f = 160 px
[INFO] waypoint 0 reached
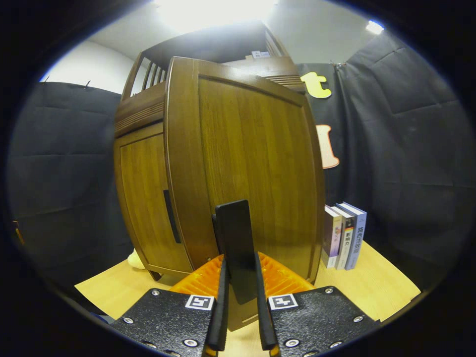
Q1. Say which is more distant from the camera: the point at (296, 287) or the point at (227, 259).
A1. the point at (227, 259)

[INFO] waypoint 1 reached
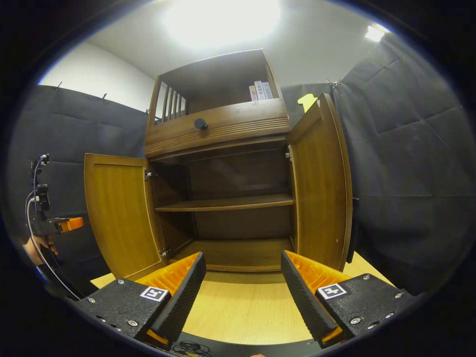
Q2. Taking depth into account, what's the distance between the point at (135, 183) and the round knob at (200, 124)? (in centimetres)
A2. 29.2 centimetres

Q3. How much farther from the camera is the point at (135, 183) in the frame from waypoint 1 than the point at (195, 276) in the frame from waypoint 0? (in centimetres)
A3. 34.6 centimetres

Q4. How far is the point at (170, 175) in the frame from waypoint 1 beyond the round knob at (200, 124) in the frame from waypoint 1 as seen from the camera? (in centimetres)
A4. 20.5 centimetres

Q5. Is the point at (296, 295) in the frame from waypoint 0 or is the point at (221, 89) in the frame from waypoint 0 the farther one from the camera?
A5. the point at (221, 89) in the frame from waypoint 0

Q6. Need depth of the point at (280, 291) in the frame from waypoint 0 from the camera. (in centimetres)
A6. 7.3 centimetres

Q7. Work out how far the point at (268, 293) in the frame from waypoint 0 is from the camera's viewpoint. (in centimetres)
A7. 7.1 centimetres

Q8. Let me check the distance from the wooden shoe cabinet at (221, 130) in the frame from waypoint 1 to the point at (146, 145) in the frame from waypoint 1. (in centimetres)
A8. 28.0 centimetres

